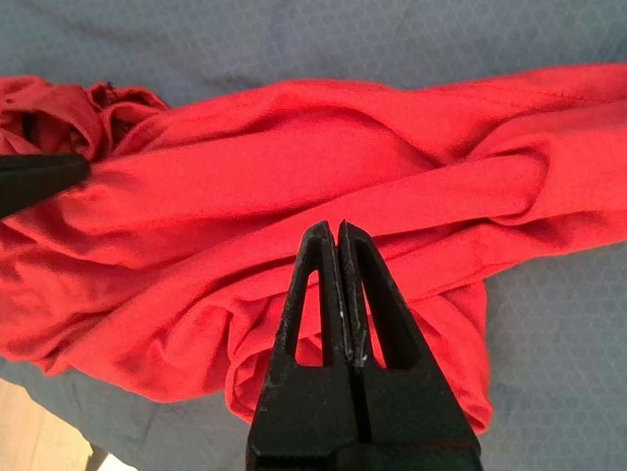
Looking at this photo, what's the depth of the spot at pixel (27, 348) in millimetres?
=> about 270 millimeters
Distance of the spot at pixel (612, 284) from the lens in millimetres?
=> about 207 millimeters
Which of the spot at pixel (524, 185) and the garment at (273, 163) is the camera farther from?
=> the garment at (273, 163)
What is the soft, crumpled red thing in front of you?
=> A piece of clothing or cloth
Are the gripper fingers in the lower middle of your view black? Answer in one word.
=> Yes
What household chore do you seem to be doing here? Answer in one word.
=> Folding
Tell me how far it is between the spot at pixel (524, 185) and the garment at (273, 163). Give it in millimetres.
=> about 113 millimeters
